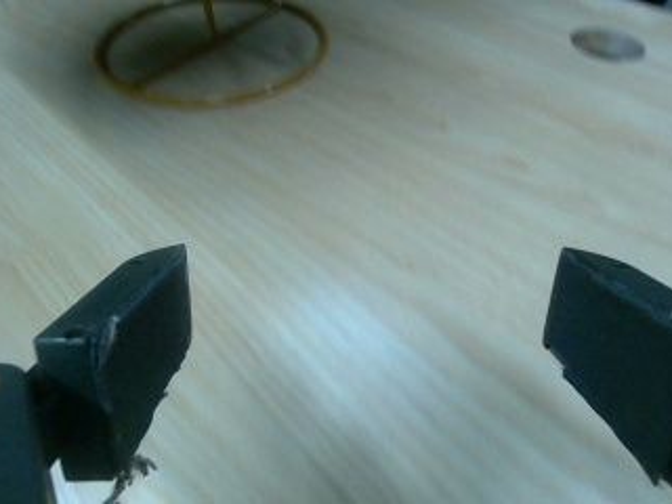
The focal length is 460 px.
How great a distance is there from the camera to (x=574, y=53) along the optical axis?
31.9 cm

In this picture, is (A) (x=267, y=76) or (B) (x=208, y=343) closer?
(B) (x=208, y=343)

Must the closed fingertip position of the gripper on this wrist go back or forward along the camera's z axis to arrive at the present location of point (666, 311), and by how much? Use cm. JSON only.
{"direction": "back", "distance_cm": 4.3}

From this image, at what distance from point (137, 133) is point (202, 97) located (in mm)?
46

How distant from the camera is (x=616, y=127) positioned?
0.265m

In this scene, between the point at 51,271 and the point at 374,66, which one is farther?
the point at 374,66

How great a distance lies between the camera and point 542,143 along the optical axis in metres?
0.253

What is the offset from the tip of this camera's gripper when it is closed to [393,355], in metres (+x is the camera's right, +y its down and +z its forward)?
(0.016, 0.032, 0.057)

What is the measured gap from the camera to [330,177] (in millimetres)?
231

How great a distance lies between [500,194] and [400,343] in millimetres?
100

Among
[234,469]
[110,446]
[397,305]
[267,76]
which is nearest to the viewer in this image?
[110,446]

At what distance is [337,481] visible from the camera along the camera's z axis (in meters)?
0.142

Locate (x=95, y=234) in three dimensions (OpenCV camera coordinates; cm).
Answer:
(-10.9, -0.8, 20.2)

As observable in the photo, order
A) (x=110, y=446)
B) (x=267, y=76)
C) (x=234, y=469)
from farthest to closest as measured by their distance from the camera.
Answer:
(x=267, y=76)
(x=234, y=469)
(x=110, y=446)

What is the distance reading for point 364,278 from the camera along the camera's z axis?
0.192 meters

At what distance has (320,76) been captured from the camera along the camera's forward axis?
292 mm

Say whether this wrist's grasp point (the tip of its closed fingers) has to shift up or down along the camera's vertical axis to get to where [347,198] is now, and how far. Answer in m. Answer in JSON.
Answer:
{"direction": "up", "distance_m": 0.032}

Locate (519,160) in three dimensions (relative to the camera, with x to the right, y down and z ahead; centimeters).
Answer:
(9.7, -4.8, 24.4)

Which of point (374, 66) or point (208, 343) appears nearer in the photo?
point (208, 343)

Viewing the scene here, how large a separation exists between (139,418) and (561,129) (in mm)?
267

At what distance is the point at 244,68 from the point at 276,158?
9.6cm

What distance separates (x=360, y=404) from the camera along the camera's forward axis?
0.517 feet

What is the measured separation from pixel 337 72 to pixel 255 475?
244mm

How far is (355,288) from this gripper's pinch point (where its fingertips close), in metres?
0.076

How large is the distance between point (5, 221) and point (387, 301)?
0.178 meters

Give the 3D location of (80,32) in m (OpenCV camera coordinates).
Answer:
(-0.187, -0.161, 0.327)

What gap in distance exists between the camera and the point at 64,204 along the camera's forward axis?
21.3cm
